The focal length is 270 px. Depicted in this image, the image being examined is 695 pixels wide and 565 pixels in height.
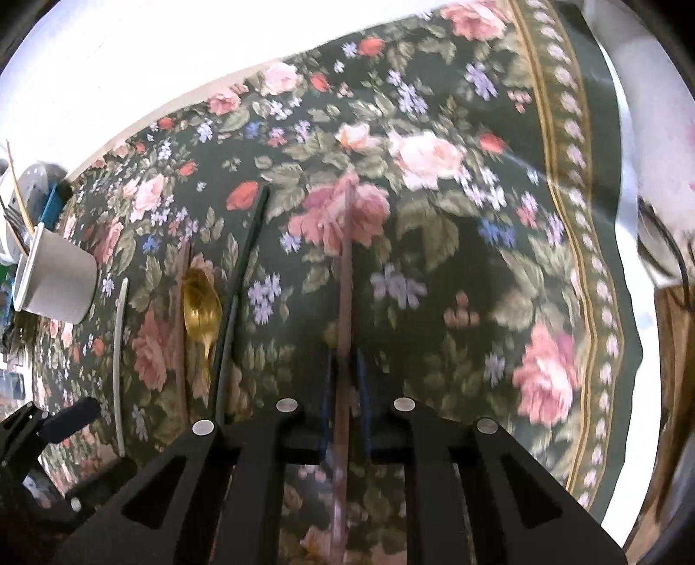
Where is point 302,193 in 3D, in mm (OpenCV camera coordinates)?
(-25, -63, 170)

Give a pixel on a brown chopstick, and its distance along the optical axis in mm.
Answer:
(346, 270), 144 mm

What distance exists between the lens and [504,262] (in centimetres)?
13.1

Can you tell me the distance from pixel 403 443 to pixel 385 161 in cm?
16.7

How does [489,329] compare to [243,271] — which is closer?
[489,329]

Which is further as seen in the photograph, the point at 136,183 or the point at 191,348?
the point at 136,183

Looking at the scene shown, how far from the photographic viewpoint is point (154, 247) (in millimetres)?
188

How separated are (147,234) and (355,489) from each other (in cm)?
25.2

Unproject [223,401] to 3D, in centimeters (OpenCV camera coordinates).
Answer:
(-6.8, 6.6, 13.6)

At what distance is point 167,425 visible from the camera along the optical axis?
141 mm

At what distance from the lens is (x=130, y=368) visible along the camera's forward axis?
159mm

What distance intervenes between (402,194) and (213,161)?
0.552 ft

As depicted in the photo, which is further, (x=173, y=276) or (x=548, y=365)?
(x=173, y=276)

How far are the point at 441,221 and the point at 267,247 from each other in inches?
4.20

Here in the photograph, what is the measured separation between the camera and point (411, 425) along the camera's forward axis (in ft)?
0.225

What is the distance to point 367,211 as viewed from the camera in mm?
156

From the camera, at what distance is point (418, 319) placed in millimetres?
127

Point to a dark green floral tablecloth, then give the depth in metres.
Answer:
(435, 244), 0.141 metres

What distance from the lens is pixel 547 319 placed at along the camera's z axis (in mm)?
117
